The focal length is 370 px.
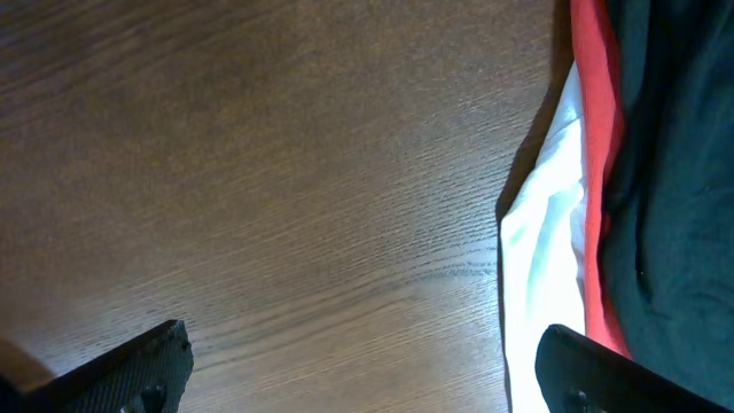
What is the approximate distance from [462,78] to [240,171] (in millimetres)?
127

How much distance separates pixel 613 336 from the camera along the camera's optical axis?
0.224m

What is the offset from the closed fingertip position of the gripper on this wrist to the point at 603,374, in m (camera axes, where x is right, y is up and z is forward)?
(0.046, 0.003, -0.025)

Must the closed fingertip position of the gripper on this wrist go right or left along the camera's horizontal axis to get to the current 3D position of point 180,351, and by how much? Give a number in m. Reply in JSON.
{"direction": "left", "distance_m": 0.045}

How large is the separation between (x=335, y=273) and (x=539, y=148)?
136 mm

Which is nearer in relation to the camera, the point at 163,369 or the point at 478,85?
the point at 163,369

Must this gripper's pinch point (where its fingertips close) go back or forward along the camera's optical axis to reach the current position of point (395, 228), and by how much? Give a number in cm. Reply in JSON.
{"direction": "forward", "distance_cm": 12.0}

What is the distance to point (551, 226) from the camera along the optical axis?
0.696ft

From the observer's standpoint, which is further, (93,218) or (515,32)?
(93,218)

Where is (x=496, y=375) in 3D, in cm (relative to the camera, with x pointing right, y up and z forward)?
(9.0, -11.6, 25.0)

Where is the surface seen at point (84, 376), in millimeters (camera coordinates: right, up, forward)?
(-48, -29, 63)

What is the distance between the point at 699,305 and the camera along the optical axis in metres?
0.219

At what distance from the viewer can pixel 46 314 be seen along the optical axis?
22.4cm

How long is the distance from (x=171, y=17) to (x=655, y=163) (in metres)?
0.242

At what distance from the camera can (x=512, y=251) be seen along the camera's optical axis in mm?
219

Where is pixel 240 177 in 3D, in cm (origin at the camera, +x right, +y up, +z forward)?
(-6.7, 1.5, 20.2)

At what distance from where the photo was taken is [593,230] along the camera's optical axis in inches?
8.00

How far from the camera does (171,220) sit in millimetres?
208

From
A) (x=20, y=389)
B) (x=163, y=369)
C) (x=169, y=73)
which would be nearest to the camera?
(x=163, y=369)

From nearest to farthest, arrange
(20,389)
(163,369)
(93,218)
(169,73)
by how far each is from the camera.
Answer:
(163,369) < (169,73) < (93,218) < (20,389)

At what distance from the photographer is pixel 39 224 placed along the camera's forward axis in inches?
8.18

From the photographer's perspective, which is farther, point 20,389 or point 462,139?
point 20,389

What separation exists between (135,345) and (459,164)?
0.171m

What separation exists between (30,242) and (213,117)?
133 millimetres

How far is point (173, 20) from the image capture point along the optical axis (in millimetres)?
177

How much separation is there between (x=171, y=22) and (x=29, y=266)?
0.542 feet

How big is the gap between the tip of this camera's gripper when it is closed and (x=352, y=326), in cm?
14.5
